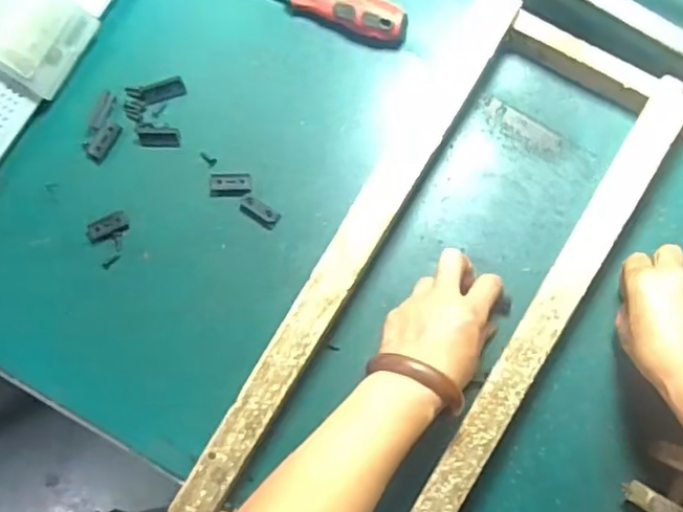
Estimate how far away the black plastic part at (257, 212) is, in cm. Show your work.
Endpoints: (240, 198), (276, 225)
Physical span ≈ 3.9 cm
Span in pixels = √((276 − 240)² + (225 − 198)²) = 45 px
Focal length ≈ 660 px
Distance from the camera = focal length × physical span ÷ span in pixels = 660 × 3.9 ÷ 45 = 57.2 cm
